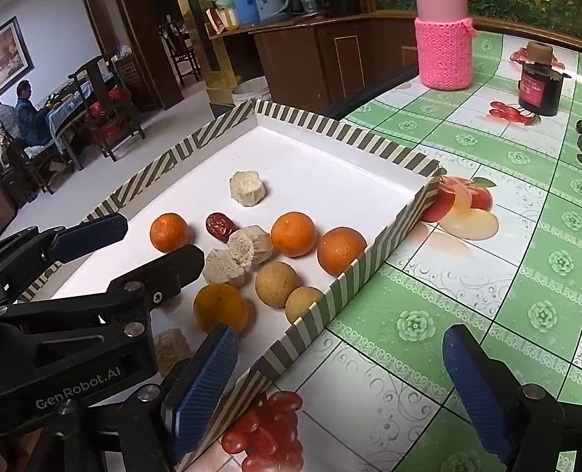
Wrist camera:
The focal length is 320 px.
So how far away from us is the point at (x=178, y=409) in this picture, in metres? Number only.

0.071

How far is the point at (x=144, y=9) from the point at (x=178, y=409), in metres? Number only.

3.934

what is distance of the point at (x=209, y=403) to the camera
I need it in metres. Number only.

0.087

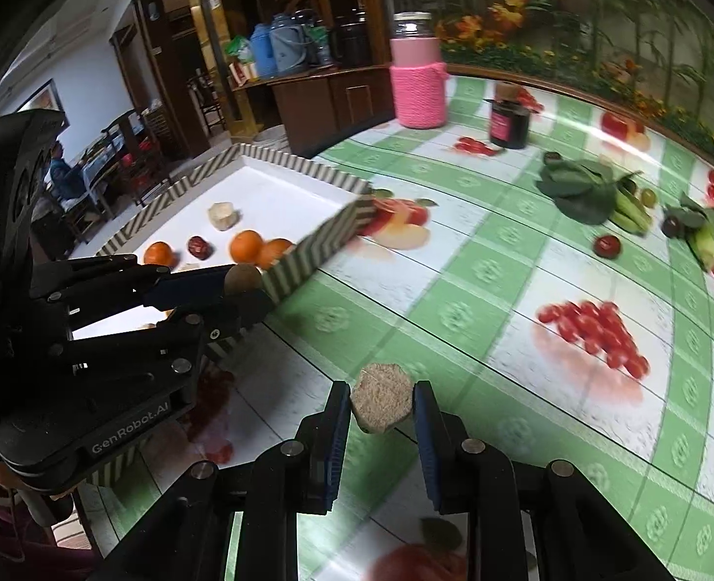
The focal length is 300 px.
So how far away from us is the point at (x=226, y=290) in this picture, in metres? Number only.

0.150

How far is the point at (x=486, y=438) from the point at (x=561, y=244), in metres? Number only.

0.177

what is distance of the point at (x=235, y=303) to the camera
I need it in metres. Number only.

0.135

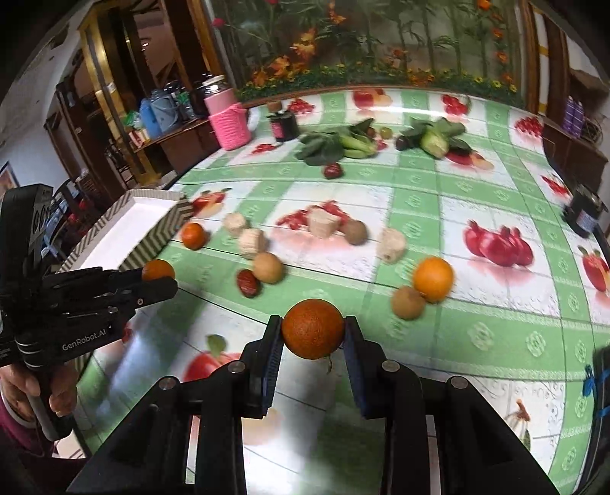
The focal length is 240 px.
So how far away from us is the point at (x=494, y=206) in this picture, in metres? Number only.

0.216

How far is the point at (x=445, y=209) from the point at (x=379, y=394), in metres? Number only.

0.230

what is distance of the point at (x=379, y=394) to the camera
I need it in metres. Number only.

0.066

